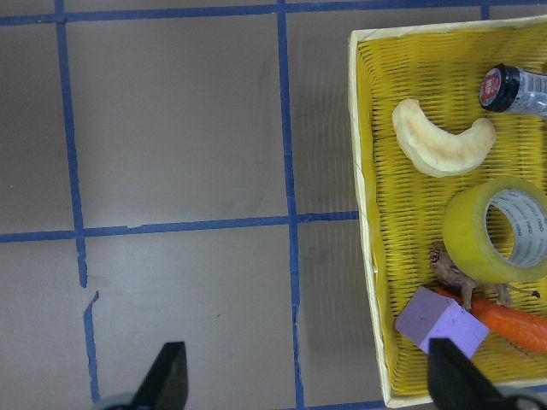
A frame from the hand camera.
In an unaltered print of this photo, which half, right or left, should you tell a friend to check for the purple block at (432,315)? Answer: right
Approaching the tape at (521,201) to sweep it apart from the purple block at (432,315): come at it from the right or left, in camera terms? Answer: left
